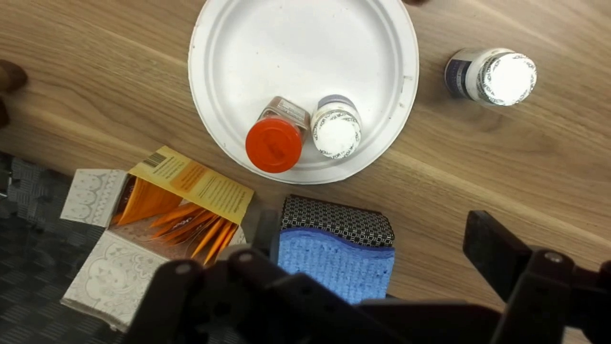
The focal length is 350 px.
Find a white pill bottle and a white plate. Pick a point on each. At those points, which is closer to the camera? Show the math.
White pill bottle: at (490, 74), depth ≈ 26.8 cm
White plate: at (302, 50), depth ≈ 34.5 cm
Comparison: 26.8 < 34.5
Closer: white pill bottle
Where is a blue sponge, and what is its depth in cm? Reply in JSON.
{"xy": [349, 266], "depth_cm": 33.3}
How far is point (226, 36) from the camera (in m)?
0.34
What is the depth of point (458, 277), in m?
0.43
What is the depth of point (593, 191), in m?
0.39
